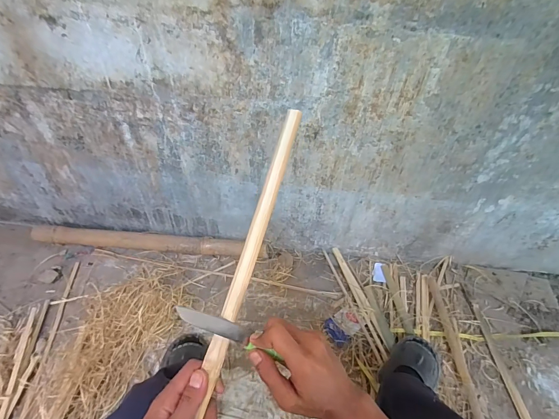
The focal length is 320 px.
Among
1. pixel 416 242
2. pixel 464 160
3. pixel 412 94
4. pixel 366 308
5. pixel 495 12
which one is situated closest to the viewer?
pixel 495 12

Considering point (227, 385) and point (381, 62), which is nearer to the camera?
point (381, 62)

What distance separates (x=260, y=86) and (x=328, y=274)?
706 mm

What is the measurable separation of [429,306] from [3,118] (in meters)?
1.472

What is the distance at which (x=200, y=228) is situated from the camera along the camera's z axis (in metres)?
1.227

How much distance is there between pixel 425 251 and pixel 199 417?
1095 millimetres

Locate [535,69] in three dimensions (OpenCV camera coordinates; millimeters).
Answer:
(593, -324, 721)

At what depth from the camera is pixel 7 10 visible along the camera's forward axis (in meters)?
0.751

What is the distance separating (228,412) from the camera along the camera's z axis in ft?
2.865

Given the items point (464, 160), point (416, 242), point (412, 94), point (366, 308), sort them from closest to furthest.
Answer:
point (412, 94) < point (464, 160) < point (366, 308) < point (416, 242)

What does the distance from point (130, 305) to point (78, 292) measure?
26.1 centimetres

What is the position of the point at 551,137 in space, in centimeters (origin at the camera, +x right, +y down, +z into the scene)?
(73.8, -19.4, 83.6)

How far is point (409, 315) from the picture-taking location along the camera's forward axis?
1.052 m

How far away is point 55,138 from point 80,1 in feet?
1.441

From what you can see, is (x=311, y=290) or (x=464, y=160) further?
(x=311, y=290)

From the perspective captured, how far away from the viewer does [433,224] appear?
1.095 meters

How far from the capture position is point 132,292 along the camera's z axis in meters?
1.016

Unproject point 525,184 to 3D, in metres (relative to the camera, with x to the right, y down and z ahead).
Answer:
(0.763, -0.076, 0.959)

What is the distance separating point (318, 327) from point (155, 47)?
921 millimetres

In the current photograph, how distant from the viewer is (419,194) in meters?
1.006

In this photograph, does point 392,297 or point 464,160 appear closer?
point 464,160

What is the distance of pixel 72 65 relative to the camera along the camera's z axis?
2.694 feet

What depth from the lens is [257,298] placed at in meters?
1.113
